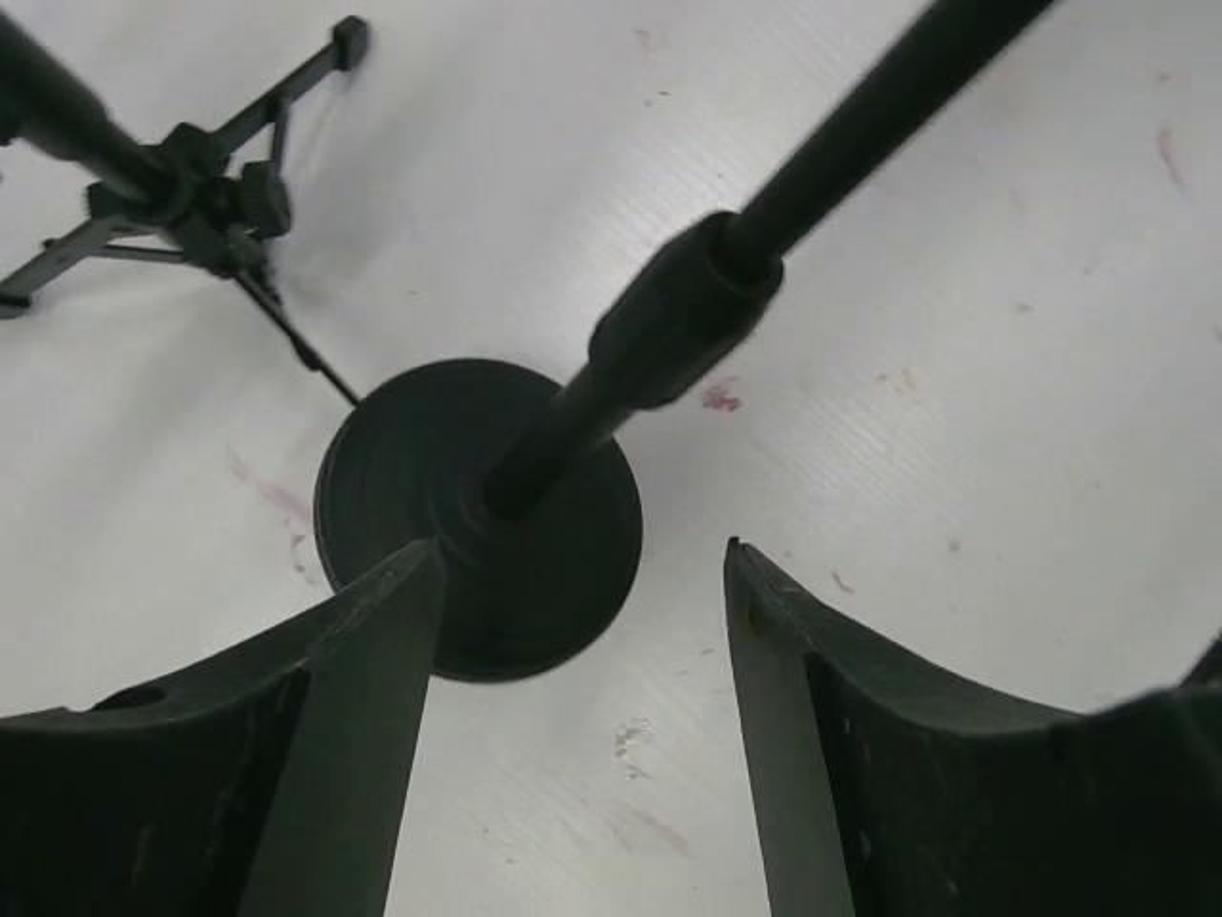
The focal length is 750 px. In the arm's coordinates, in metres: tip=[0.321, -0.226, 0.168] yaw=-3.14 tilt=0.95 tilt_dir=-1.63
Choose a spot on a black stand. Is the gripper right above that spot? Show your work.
Black stand: pixel (167, 190)
Where the gripper would land: (572, 548)
Error right in the image ≈ -0.113 m
Error up in the image ≈ 0.098 m
Image right, in the arm's axes = (cos(yaw), sin(yaw)) = (cos(-3.14), sin(-3.14)) = (-1.000, -0.002)
Image up, in the arm's axes = (-sin(yaw), cos(yaw)) = (0.002, -1.000)
Move = error right · image right + error up · image up = -0.113 · (-1.000, -0.002) + 0.098 · (0.002, -1.000) = (0.113, -0.098) m
Goal = tip + move = (0.321, -0.226) + (0.113, -0.098) = (0.434, -0.324) m
Distance to move = √(0.113² + (-0.098)²) = 0.150 m
Lined up (within 0.02 m)? 0.150 ≥ 0.02, so no
